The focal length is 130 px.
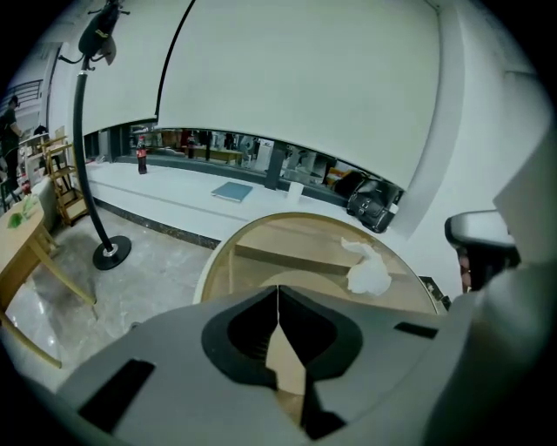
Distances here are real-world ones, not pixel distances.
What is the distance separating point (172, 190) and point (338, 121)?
3.071ft

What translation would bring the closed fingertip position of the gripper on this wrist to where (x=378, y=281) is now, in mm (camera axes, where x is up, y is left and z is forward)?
(-72, -203, 115)

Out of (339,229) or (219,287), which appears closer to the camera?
(219,287)

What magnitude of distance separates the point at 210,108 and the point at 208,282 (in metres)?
0.833

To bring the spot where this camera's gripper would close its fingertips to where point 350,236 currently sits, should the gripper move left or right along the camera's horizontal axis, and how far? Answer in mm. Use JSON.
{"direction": "right", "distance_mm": 275}

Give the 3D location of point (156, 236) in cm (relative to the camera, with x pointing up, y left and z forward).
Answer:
(-9.6, 84.1, 71.4)

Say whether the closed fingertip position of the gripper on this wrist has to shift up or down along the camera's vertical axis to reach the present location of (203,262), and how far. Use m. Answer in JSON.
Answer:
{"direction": "down", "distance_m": 0.181}

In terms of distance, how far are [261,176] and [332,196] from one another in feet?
1.621

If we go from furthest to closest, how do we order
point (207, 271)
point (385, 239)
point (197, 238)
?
point (197, 238)
point (385, 239)
point (207, 271)

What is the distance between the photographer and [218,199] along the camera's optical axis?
0.580 meters

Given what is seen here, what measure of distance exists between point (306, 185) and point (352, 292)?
30.68 inches

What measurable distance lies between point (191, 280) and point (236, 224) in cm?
38.1

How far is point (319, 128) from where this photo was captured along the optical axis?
567mm

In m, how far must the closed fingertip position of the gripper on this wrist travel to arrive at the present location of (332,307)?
0.048

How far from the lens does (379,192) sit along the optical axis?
0.672 metres

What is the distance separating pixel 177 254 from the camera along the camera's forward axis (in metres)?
0.670

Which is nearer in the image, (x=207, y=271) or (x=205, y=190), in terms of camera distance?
(x=207, y=271)

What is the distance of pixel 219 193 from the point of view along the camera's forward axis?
0.583m

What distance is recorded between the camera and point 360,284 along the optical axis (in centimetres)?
22.7

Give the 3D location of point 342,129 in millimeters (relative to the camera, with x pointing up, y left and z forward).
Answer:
(481, -331, 556)

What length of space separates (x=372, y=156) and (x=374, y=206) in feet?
0.945

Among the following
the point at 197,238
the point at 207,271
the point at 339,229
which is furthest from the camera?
the point at 197,238

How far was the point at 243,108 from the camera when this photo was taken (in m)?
0.536

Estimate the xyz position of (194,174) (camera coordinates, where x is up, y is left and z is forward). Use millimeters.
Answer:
(316, 551, 754)

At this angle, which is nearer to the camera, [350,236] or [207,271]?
[207,271]

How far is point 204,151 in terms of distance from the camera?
1377mm

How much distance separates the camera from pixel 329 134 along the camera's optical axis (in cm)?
57.8
